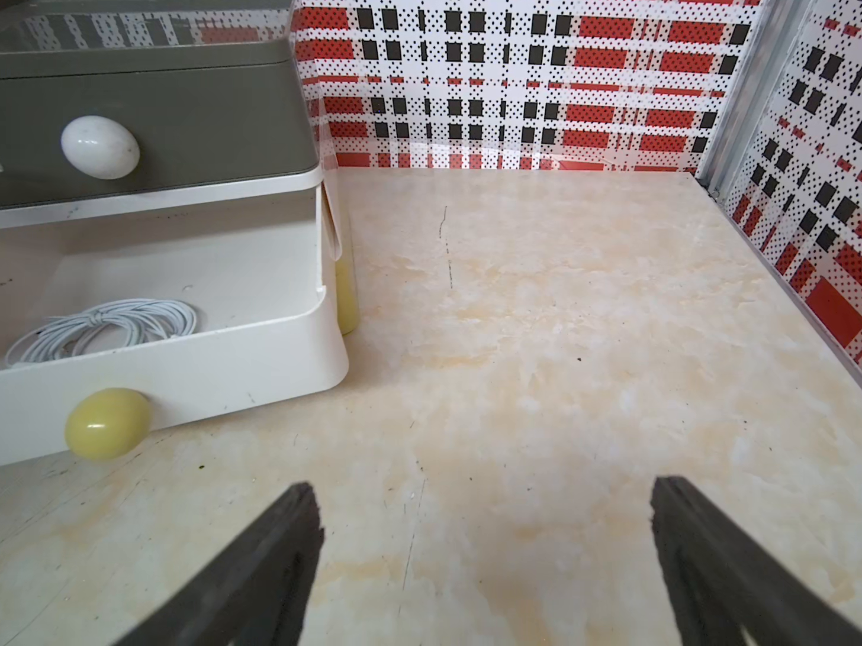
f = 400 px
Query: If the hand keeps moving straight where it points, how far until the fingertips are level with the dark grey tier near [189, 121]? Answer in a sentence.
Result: Moving straight along its axis, the tool tip reaches the level of the dark grey tier near [189, 121] after 6.7 inches.
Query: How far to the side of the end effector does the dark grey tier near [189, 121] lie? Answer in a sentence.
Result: The lateral shift required before the jaws line up with the dark grey tier near [189, 121] is 6.5 inches to the left.
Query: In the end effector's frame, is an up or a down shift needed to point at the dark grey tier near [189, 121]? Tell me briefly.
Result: Move the gripper up.
